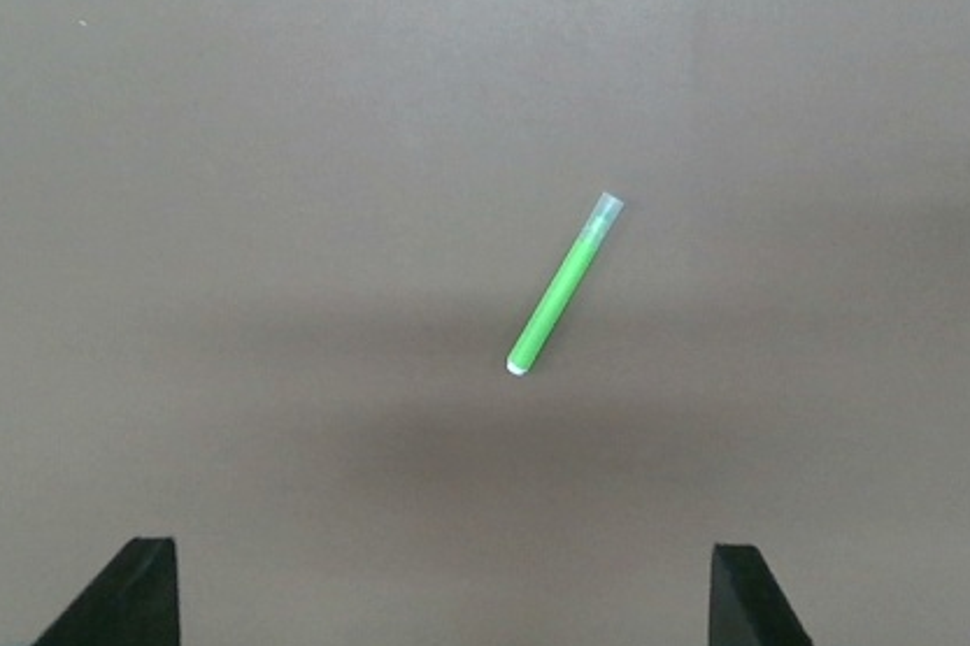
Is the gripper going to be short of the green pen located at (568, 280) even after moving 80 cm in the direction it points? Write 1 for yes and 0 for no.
0
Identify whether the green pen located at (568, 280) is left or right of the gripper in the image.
Right
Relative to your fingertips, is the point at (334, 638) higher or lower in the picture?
Lower
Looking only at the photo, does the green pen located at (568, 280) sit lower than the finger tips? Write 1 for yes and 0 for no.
0
